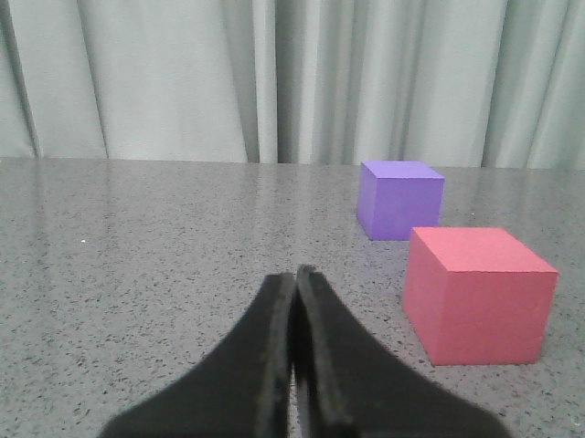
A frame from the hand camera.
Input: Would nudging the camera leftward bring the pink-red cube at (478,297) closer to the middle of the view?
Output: no
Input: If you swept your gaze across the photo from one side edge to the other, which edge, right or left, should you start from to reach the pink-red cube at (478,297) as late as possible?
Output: left
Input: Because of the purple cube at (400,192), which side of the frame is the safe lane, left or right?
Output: left
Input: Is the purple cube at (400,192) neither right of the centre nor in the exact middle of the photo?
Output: no
